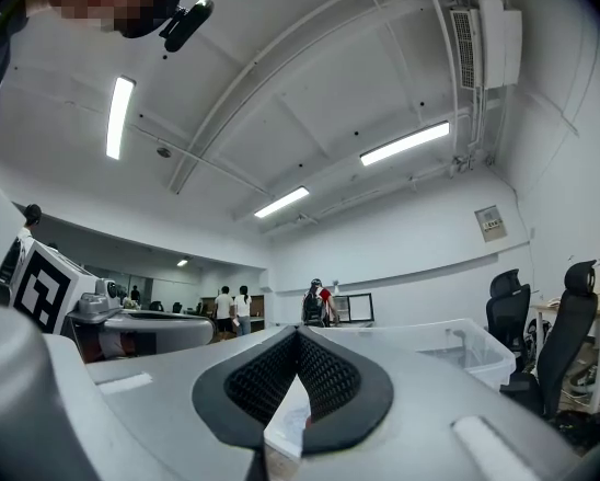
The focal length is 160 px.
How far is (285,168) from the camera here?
9.359 ft

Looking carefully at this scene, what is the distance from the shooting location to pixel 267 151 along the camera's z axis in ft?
8.19

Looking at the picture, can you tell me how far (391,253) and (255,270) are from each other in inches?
150.90

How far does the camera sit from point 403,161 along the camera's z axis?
2512 millimetres

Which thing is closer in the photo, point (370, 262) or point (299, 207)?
point (370, 262)

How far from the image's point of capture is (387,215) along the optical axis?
9.893 ft

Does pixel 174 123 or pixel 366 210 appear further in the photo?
pixel 366 210

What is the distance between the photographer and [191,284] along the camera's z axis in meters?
4.94

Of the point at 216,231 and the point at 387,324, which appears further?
the point at 216,231

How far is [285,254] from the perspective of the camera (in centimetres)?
444.2

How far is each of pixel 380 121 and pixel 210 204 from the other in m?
3.77

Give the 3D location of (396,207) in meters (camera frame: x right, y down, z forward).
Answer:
(1.874, -0.641, 2.922)

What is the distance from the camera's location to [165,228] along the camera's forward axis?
8.899ft

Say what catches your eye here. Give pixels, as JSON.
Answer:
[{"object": "basket", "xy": [463, 347]}]

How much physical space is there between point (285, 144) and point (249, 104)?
0.84 m

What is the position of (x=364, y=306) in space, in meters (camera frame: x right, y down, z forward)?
(1.030, 1.052, 2.459)

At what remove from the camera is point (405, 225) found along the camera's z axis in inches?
109.00

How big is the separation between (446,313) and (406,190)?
234.7 centimetres
